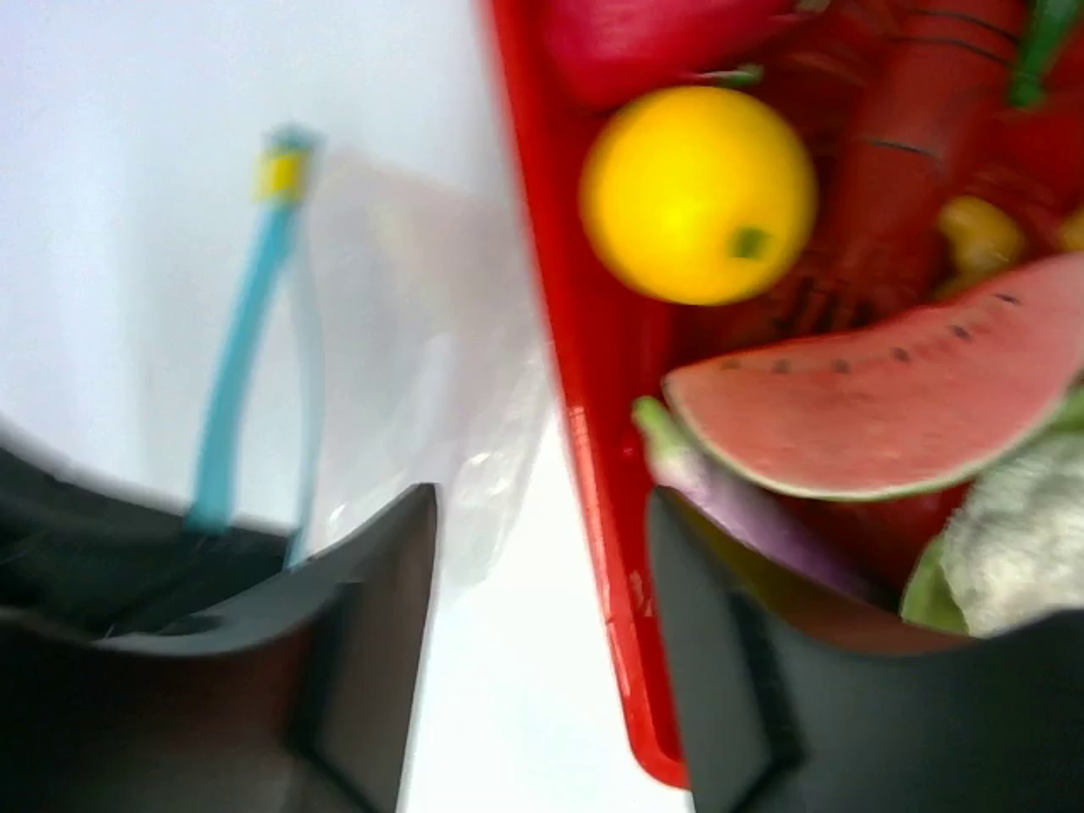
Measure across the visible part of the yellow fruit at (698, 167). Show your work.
Physical size ≈ 7.9 cm
Edge pixels: (698, 87), (698, 305)
Size in pixels = 305 - 87 = 218 px
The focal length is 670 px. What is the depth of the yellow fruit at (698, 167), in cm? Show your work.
Depth = focal length × physical size / size in pixels = 670 × 7.9 / 218 = 24.3 cm
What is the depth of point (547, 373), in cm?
35.8
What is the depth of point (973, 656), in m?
0.041
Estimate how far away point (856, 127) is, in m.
0.248
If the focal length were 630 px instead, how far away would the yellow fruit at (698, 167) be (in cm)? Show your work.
Depth = focal length × physical size / size in pixels = 630 × 7.9 / 218 = 22.8 cm
